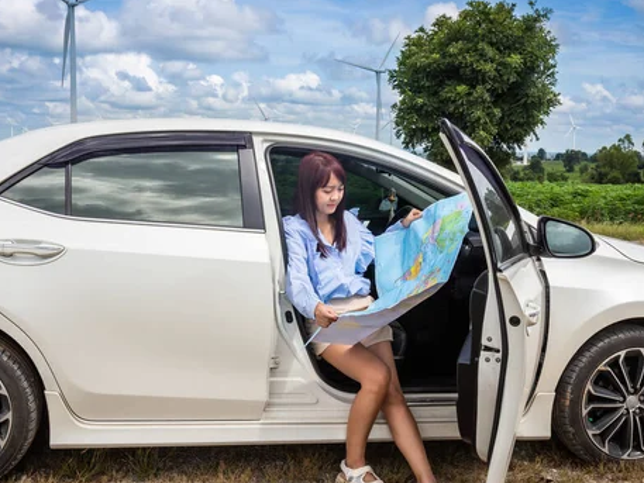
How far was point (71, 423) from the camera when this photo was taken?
340 centimetres

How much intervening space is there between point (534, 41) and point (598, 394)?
52.1 m

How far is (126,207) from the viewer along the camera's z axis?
135 inches

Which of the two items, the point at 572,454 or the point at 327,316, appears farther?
the point at 572,454

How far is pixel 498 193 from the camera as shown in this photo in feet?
10.8

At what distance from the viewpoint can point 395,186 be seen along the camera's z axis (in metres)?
3.85

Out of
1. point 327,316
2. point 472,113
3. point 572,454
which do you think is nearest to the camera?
point 327,316

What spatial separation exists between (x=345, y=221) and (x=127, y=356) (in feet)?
3.62

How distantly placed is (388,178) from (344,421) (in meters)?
1.17

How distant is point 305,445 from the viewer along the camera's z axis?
3.99 meters

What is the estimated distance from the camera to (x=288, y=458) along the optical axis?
3842 millimetres

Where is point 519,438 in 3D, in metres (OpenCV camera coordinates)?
(0.89, 0.89, 3.60)

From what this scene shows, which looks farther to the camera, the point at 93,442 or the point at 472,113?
the point at 472,113

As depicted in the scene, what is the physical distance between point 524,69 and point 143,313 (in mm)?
52396

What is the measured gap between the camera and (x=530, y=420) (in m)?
3.64

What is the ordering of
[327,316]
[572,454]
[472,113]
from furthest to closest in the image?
[472,113], [572,454], [327,316]

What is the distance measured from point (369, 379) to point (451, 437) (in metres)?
0.55

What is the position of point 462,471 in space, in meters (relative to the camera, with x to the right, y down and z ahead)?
(0.66, 1.07, 3.72)

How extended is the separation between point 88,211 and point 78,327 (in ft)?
1.62

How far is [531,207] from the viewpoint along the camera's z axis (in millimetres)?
24743

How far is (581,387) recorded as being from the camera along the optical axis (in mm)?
3643

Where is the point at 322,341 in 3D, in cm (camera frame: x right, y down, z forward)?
(0, 42, 335)

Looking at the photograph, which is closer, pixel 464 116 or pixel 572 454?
pixel 572 454
